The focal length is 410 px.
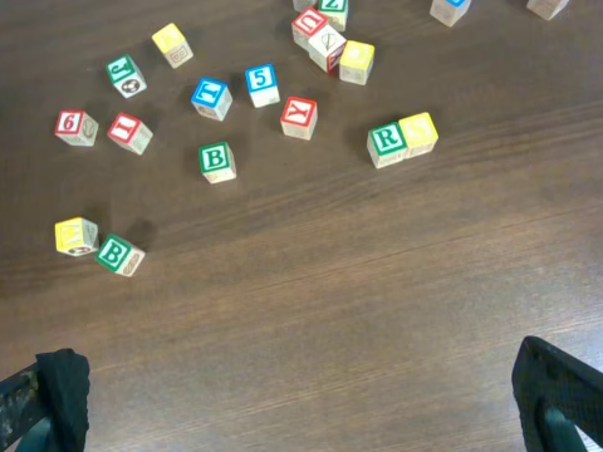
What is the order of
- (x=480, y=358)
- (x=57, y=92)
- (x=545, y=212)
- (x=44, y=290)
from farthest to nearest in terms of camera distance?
(x=57, y=92)
(x=44, y=290)
(x=545, y=212)
(x=480, y=358)

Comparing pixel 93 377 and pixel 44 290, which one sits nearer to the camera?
pixel 93 377

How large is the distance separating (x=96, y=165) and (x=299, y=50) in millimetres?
270

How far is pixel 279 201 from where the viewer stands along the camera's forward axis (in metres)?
0.43

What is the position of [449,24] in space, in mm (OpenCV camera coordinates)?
(165, -225, 459)

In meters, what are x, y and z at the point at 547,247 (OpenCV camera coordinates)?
(0.232, 0.021, 0.390)

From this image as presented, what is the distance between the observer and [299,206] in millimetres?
425

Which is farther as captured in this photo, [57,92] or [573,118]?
[57,92]

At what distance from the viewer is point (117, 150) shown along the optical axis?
464mm

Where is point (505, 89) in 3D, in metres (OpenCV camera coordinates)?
(0.215, -0.144, 0.435)

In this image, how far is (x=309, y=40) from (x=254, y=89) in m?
0.08

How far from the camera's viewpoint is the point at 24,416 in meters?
0.08

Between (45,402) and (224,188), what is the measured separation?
0.36m

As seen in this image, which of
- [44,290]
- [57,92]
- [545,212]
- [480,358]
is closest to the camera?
[480,358]

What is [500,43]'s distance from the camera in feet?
1.48

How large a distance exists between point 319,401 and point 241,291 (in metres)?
0.13

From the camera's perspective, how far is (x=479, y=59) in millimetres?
448

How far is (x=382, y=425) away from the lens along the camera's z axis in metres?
0.37

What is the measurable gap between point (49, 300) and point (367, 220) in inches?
13.65

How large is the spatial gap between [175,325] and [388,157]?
10.69 inches

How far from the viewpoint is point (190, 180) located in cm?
44.5

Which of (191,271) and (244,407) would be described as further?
(191,271)

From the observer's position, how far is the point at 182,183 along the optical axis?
44.5 centimetres
